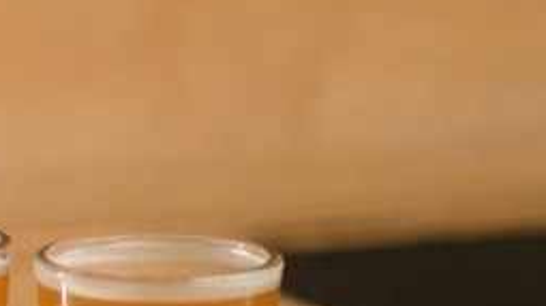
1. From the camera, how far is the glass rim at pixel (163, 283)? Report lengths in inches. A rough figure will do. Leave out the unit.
41
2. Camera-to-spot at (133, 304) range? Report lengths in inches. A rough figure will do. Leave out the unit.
40
